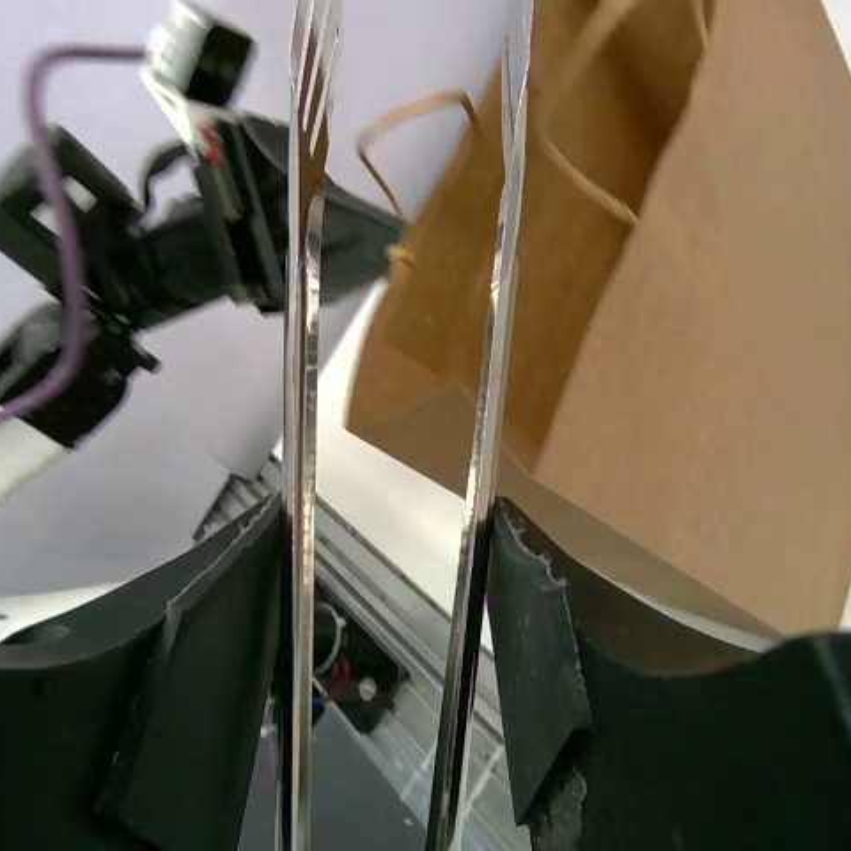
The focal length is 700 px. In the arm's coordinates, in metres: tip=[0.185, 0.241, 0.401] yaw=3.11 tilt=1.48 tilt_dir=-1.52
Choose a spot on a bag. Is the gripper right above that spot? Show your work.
Bag: pixel (736, 355)
Where the gripper would land: (824, 740)
Error right in the image ≈ 0.052 m (as if seen from straight overhead; perspective puts the point's pixel left of the landing spot)
Error up in the image ≈ 0.110 m
Image right, in the arm's axes = (cos(yaw), sin(yaw)) = (cos(3.11), sin(3.11)) = (-1.000, 0.032)
Image up, in the arm's axes = (-sin(yaw), cos(yaw)) = (-0.032, -1.000)
Move = error right × image right + error up × image up = 0.052 × (-1.000, 0.032) + 0.110 × (-0.032, -1.000) = (-0.056, -0.108) m
Goal = tip + move = (0.185, 0.241) + (-0.056, -0.108) = (0.129, 0.133) m
Distance to move = √((-0.056)² + (-0.108)²) = 0.122 m
Lined up (within 0.02 m)? 0.122 ≥ 0.02, so no
